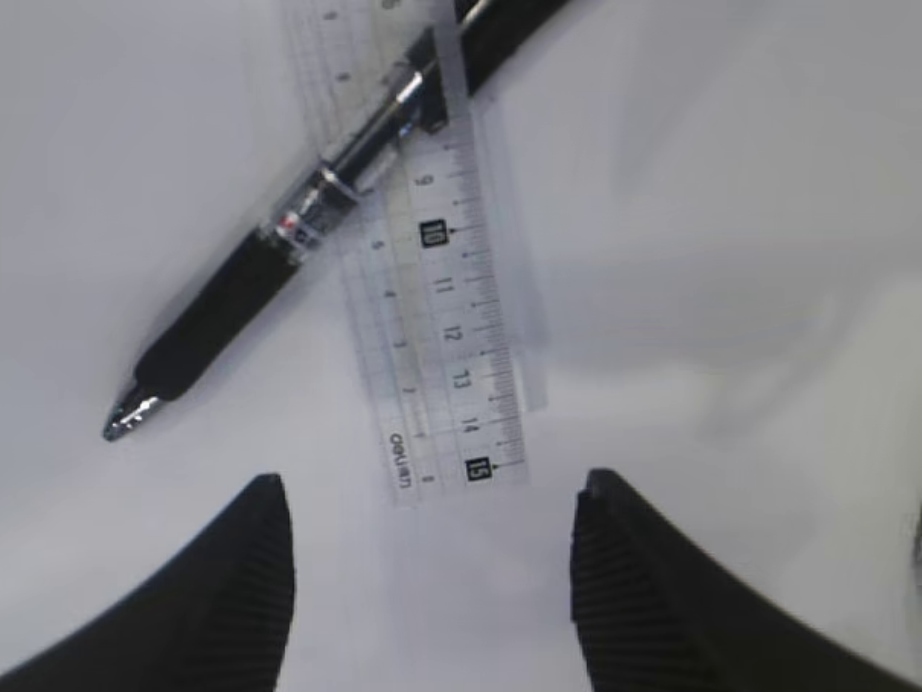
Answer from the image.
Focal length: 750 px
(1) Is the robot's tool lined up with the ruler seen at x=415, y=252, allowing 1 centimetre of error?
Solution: no
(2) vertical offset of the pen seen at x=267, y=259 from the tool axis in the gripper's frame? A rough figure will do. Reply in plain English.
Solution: For the arm to point straight at the pen seen at x=267, y=259, its up/down shift in the end effector's frame is 3 centimetres up.
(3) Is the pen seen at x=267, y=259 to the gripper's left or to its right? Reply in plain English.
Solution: Measured against the claw, the pen seen at x=267, y=259 lies left.
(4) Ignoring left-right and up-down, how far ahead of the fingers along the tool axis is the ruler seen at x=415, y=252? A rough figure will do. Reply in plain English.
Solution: Looking down the gripper's axis, the fingertips are behind the ruler seen at x=415, y=252 by 4 centimetres.
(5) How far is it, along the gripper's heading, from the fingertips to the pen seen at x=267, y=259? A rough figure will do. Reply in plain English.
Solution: The approach-axis offset between the TCP and the pen seen at x=267, y=259 is 4 centimetres.
